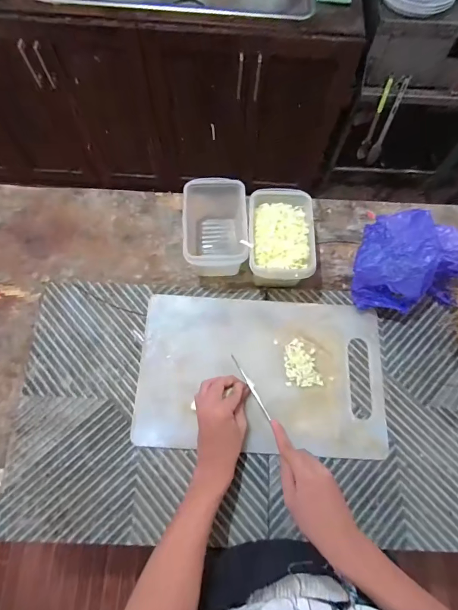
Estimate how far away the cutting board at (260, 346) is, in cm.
58.8
